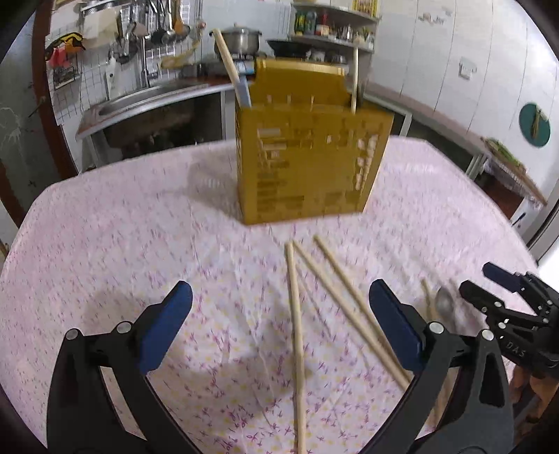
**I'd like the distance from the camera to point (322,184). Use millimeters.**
~217 millimeters

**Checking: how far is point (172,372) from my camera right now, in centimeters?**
~12.2 centimeters

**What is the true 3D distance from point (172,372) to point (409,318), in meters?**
~0.165 meters

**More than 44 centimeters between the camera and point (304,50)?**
yes

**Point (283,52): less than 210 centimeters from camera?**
yes

